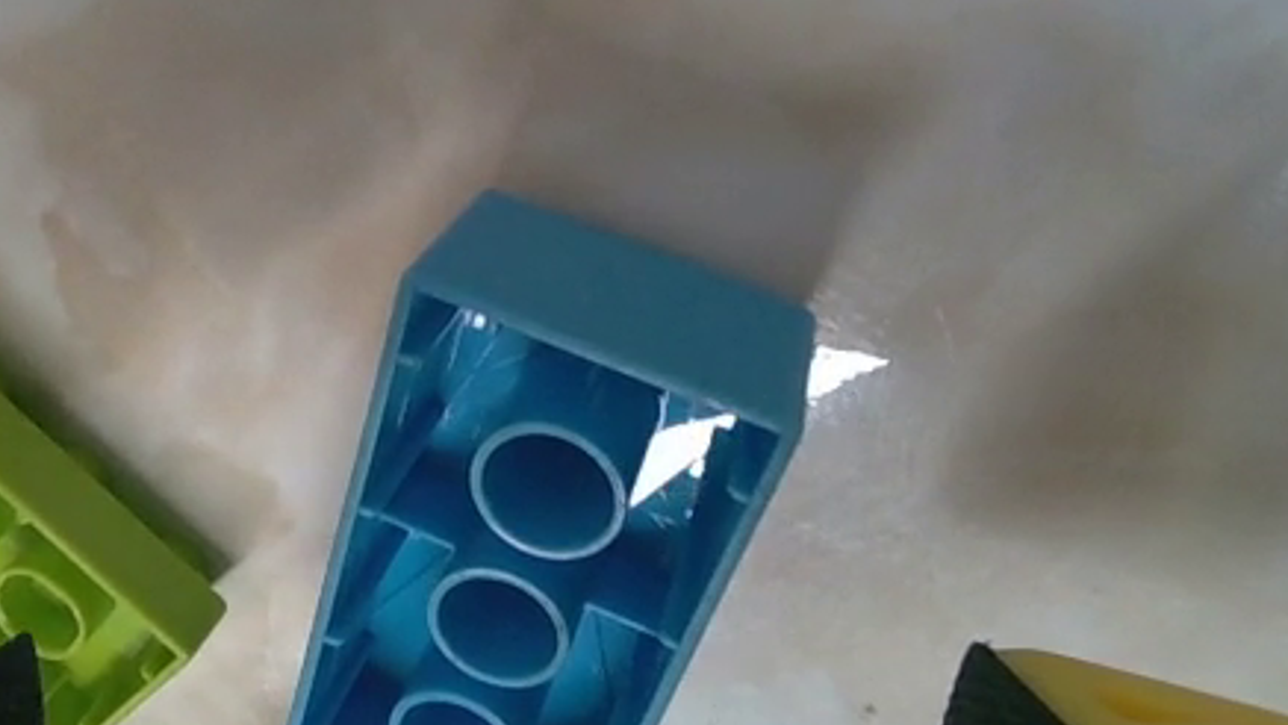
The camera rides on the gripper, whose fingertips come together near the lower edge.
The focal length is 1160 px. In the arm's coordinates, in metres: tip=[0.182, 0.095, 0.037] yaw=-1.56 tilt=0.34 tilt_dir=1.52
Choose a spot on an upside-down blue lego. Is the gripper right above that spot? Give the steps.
Upside-down blue lego: at (555, 567)
Where the gripper would land: (533, 606)
Offset right in the image ~ 0.001 m
Offset up in the image ~ 0.002 m
Image right, in the arm's axes = (cos(yaw), sin(yaw)) = (cos(-1.56), sin(-1.56)) = (0.011, -1.000)
Image up, in the arm's axes = (-sin(yaw), cos(yaw)) = (1.000, 0.011)
Move = offset right * image right + offset up * image up = 0.001 * (0.011, -1.000) + 0.002 * (1.000, 0.011) = (0.002, -0.001) m
Goal = tip + move = (0.182, 0.095) + (0.002, -0.001) = (0.184, 0.094) m
Length of the move = sqrt(0.002**2 + (-0.001)**2) = 0.002 m
Lined up (within 0.02 m)? 0.002 < 0.02, so yes
